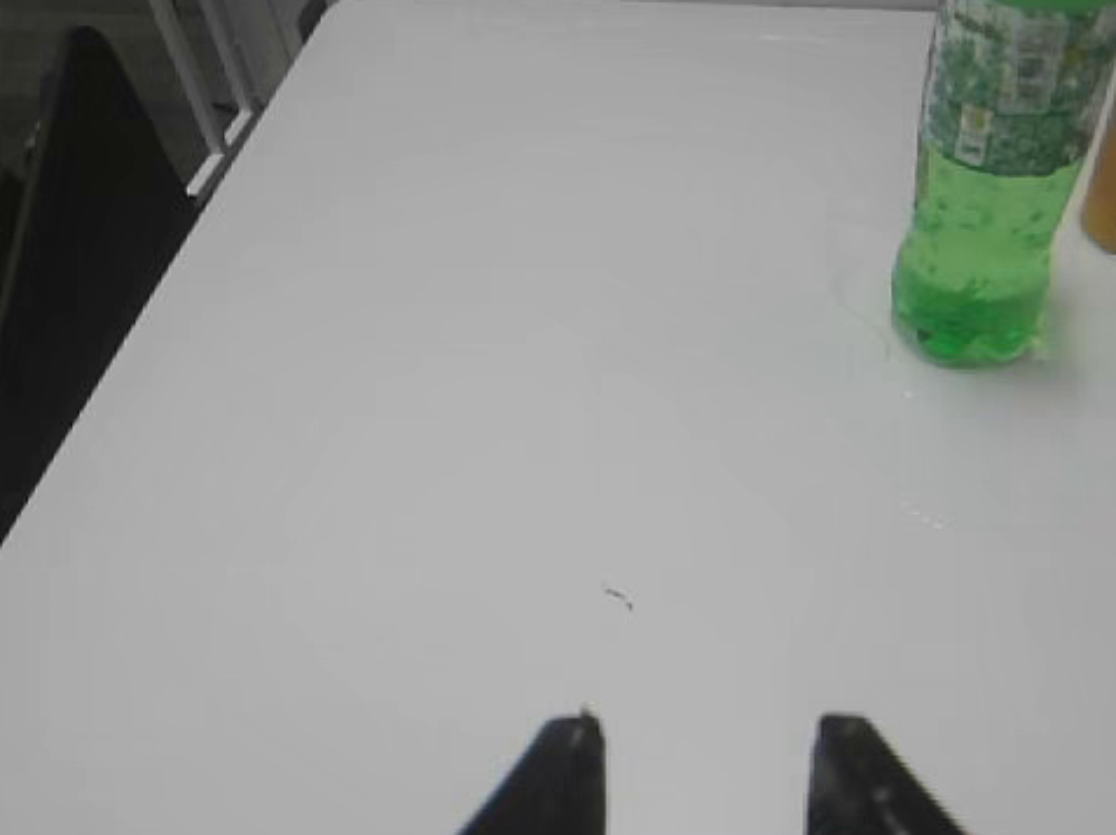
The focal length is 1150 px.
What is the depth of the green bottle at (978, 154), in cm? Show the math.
Real size ≈ 5.5 cm
Endpoints: (918, 143), (1079, 174)
Size in the image = sqrt((1079 - 918)^2 + (174 - 143)^2) = 164 px
Distance = focal length * real size / size in the image = 1150 * 5.5 / 164 = 38.6 cm
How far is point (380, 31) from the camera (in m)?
0.65
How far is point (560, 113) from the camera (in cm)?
59.1
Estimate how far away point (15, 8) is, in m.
1.94
